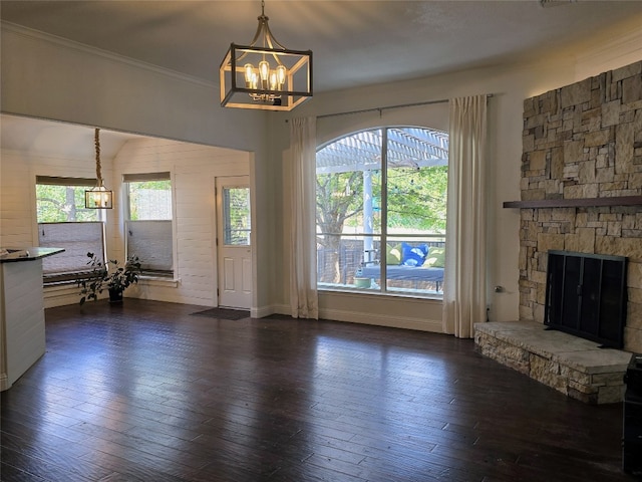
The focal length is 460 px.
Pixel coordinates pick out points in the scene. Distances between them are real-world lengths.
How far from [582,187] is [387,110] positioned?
250 cm

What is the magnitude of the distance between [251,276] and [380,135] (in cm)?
285

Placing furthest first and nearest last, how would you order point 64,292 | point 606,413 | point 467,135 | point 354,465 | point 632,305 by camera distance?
point 64,292 > point 467,135 > point 632,305 > point 606,413 > point 354,465

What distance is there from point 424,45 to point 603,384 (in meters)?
3.32

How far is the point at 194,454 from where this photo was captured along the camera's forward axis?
2.82 metres

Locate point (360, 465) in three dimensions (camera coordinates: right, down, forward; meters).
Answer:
(0.23, 1.30, 2.68)

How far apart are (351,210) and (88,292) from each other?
4.84m

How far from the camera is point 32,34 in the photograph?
3.92 meters

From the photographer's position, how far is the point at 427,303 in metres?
5.75

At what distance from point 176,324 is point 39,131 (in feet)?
11.9

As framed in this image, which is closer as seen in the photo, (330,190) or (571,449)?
(571,449)

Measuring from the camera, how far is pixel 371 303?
6129 millimetres

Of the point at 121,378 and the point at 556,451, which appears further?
the point at 121,378

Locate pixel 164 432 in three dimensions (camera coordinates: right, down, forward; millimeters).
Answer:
(-1060, 1291, 3109)

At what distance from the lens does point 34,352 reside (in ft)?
15.1

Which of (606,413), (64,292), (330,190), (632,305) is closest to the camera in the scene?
(606,413)

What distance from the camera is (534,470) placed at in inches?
102

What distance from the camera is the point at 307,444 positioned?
293 cm

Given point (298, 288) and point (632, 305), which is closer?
point (632, 305)

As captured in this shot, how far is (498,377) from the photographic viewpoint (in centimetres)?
408

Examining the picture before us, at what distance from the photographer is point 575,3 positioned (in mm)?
3553

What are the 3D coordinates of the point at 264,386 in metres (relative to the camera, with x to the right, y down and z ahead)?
(-0.48, 1.24, 3.93)

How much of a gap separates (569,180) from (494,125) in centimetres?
113
